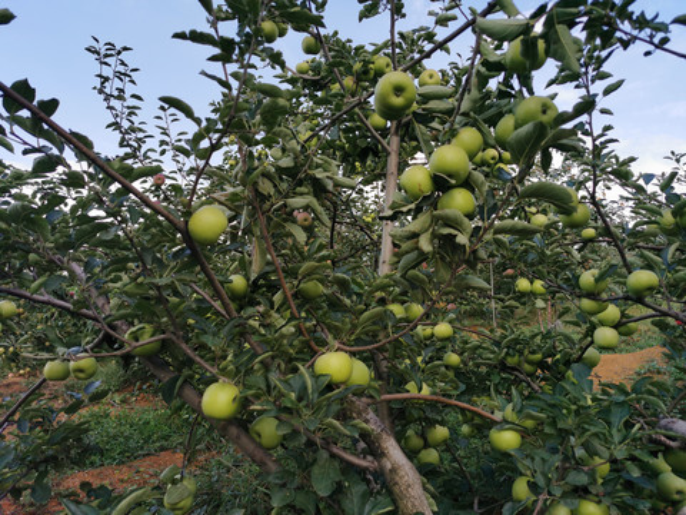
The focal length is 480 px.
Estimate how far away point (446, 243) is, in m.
0.749
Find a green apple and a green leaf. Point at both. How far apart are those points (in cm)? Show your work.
Green apple: at (395, 95), depth ≈ 79.9 cm
Green leaf: at (549, 195), depth ≈ 64.0 cm
Gap across the image ≈ 26.4 cm
Depth gap = 79.9 − 64.0 = 15.9 cm
Total distance = √(gap across the image² + depth gap²) = √(26.4² + 15.9²) = 30.8 cm
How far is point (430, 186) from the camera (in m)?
0.720
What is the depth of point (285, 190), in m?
0.887
